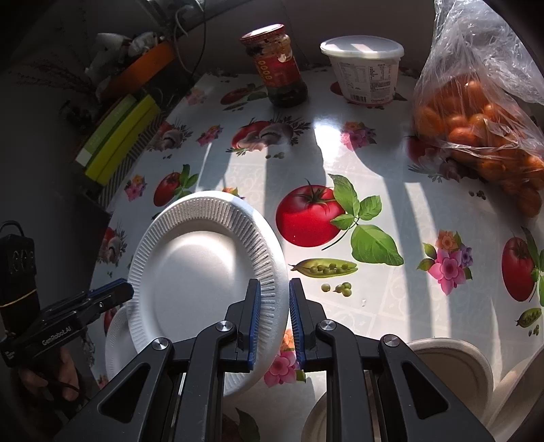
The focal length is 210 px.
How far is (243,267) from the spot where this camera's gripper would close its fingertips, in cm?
2.9

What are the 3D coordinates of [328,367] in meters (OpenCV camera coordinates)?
(0.021, 0.051, 0.065)

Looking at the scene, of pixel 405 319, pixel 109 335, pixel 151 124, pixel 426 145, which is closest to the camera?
pixel 405 319

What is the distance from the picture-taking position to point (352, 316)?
0.150 m

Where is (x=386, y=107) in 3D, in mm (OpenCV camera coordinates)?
(165, -177, 228)

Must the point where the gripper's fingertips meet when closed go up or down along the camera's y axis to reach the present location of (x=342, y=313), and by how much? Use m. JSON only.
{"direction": "down", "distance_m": 0.030}

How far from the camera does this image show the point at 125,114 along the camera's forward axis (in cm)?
40.9

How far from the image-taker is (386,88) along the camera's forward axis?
0.205 metres

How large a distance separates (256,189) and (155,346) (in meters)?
0.203

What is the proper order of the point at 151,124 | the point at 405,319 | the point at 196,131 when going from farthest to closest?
the point at 151,124
the point at 196,131
the point at 405,319

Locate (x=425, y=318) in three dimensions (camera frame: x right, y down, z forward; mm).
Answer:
(125, 70, 124)

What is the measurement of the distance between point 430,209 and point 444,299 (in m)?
0.084

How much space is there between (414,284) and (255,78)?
1.661ft

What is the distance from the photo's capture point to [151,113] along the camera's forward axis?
0.450m

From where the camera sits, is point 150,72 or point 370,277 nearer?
point 370,277

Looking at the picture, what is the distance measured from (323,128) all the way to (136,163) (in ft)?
1.565

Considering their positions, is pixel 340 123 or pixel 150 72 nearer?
pixel 340 123

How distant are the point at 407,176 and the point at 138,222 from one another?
0.399 m

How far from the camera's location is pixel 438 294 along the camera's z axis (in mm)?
127

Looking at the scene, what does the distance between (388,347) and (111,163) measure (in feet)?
1.989

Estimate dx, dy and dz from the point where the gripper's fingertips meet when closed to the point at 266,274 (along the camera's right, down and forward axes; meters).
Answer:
(-0.005, -0.009, 0.002)

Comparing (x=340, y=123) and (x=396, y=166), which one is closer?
(x=396, y=166)

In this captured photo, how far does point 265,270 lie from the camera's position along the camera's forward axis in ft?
0.432

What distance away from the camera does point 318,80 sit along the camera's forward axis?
308 millimetres

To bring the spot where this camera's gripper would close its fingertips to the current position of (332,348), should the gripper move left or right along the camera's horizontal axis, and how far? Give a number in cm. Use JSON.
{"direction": "right", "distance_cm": 2.2}

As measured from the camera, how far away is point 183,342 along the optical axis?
0.071m

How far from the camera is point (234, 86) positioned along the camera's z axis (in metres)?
0.410
